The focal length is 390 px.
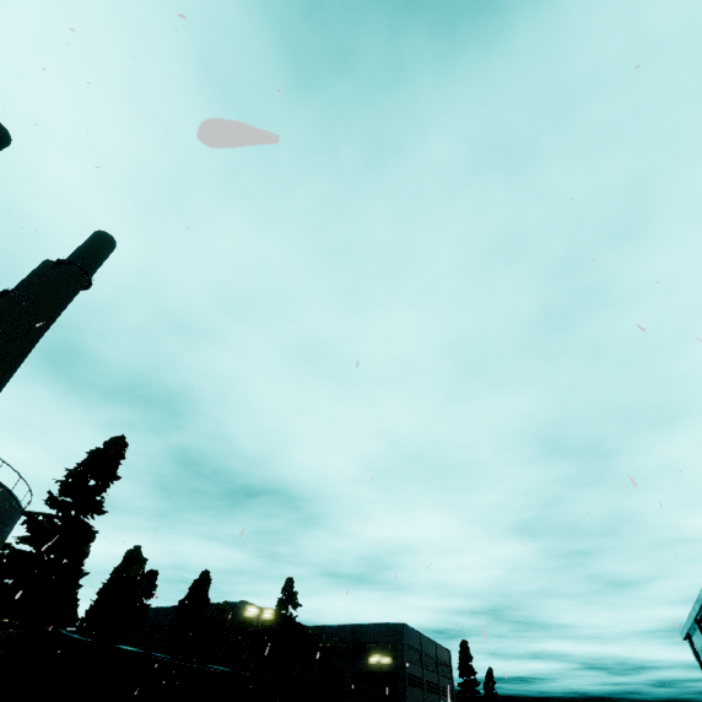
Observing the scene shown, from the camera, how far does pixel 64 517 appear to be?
979 inches

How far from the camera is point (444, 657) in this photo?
224 ft

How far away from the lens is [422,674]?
5724 cm

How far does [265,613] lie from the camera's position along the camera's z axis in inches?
1222

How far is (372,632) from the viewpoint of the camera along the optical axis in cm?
5676

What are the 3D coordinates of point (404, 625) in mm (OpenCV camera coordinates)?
(7672, 39362, 55955)

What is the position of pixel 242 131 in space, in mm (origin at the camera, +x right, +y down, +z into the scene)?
(-128, -259, 467)

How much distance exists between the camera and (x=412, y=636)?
58158 mm

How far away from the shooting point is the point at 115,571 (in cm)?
4212

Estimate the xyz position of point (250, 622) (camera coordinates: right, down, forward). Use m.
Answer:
(-10.85, 29.35, 42.05)

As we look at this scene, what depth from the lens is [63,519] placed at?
74.8ft

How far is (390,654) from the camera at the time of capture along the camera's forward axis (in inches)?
2128
